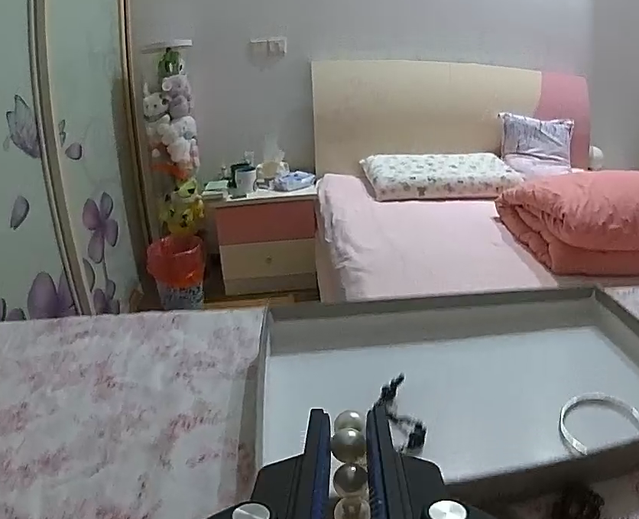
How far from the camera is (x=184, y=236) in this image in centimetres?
212.6

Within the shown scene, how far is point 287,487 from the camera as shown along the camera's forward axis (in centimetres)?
8.7

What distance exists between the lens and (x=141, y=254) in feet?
7.301

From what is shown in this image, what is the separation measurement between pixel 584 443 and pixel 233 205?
1877 millimetres

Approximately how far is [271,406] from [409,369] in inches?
4.47

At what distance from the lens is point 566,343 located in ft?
1.254

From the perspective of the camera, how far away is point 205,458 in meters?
0.283

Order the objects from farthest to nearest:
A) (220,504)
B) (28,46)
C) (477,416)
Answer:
(28,46) → (477,416) → (220,504)

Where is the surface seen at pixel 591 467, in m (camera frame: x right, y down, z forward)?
(0.159, 0.119, 0.224)

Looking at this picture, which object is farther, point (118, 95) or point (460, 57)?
point (460, 57)

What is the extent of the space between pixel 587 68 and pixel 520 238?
58.89 inches

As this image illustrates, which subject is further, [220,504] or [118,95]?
[118,95]

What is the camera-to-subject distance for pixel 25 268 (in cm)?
121.0

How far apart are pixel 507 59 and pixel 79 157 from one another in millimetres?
2053

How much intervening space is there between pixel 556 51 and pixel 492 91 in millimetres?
499

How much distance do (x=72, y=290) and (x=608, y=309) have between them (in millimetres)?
1609

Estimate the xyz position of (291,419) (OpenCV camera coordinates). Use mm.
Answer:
(-20, 111, 315)

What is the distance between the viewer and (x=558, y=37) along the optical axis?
2.131 m

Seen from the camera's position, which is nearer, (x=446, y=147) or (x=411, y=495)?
(x=411, y=495)

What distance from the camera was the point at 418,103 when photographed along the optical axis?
2175 millimetres

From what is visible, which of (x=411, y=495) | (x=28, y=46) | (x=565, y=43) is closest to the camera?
(x=411, y=495)

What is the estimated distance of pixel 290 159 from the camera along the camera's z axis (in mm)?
2300

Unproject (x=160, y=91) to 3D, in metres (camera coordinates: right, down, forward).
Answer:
(-0.720, -0.766, 1.955)
